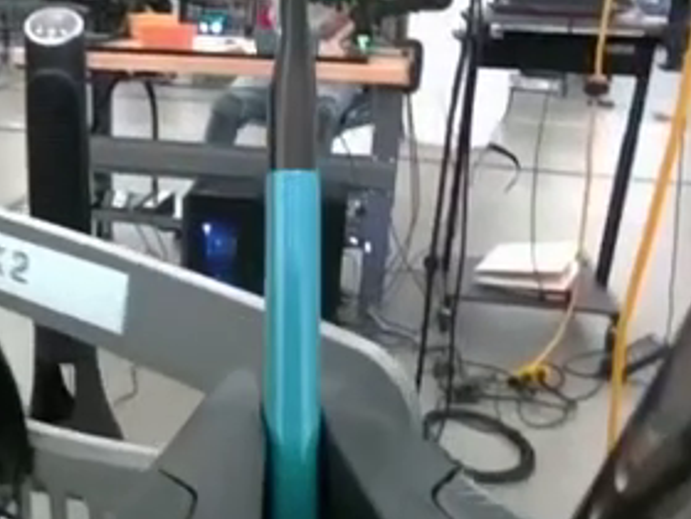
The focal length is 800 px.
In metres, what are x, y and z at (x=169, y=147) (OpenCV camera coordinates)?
(-0.553, -0.349, 2.439)

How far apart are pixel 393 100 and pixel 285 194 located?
2.54 meters

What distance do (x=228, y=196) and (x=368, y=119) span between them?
2.078ft

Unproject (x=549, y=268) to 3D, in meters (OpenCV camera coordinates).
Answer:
(0.646, 0.029, 2.781)

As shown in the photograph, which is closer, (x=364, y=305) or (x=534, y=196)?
(x=364, y=305)

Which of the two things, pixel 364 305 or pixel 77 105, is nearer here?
pixel 77 105

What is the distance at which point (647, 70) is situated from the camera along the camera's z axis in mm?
2414

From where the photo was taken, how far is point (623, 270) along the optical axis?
3.06m

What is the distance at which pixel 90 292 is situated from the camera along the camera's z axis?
5.87 inches

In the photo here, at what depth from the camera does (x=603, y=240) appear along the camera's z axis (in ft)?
9.37

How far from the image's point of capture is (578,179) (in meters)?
3.84

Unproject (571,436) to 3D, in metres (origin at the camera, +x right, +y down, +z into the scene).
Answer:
(0.564, 0.455, 2.190)

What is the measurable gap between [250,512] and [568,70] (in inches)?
97.59

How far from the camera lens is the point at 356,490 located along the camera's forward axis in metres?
0.07

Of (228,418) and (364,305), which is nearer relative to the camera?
(228,418)

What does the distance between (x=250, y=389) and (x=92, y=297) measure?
0.07 metres

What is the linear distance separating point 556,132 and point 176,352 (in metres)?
3.96

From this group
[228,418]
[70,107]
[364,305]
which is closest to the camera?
[228,418]

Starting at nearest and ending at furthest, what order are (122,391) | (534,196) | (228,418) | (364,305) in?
(228,418), (122,391), (364,305), (534,196)

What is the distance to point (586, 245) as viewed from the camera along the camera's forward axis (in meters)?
3.10

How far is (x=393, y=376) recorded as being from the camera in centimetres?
13.3

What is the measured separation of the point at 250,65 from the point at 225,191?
0.37 meters

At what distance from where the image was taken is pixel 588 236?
3162 millimetres
